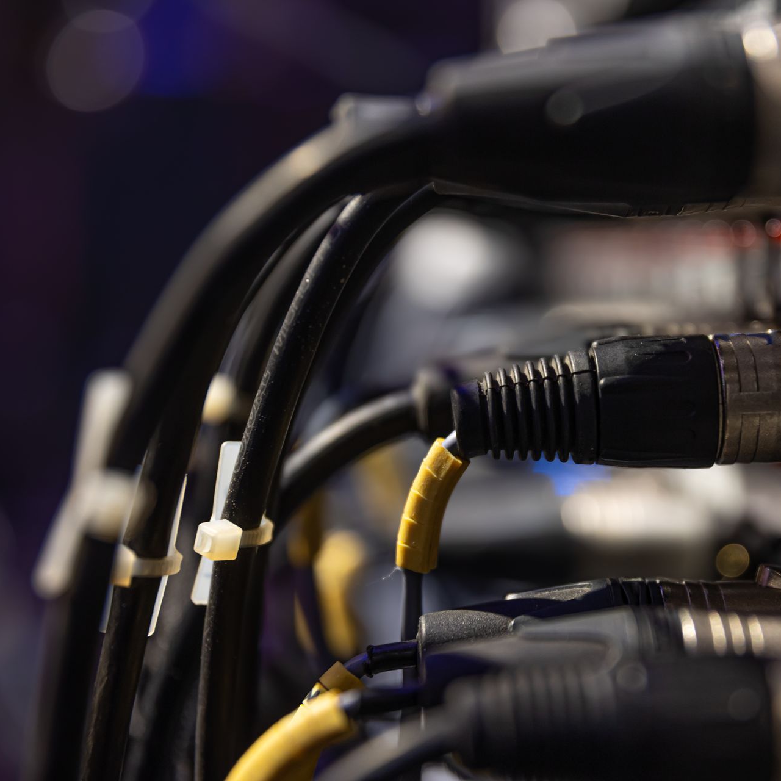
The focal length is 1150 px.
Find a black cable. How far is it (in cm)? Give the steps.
Location: (241, 257)
Edges: (107, 460), (406, 105)
Apparent size = sqrt((406 - 107)^2 + (460 - 105)^2) = 464 px
Actual size ≈ 5.8 cm
Depth = focal length * actual size / apparent size = 1150 * 5.8 / 464 = 14.4 cm
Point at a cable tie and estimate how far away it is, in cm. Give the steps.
Location: (223, 528)
Edges: (207, 603), (240, 443)
Apparent size = sqrt((240 - 207)^2 + (603 - 443)^2) = 163 px
Actual size ≈ 2.3 cm
Depth = focal length * actual size / apparent size = 1150 * 2.3 / 163 = 16.2 cm
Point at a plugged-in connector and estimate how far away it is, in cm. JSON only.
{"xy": [667, 401], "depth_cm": 15.3}
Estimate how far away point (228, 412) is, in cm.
20.5
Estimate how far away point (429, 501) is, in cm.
17.3
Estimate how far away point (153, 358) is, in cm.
15.0
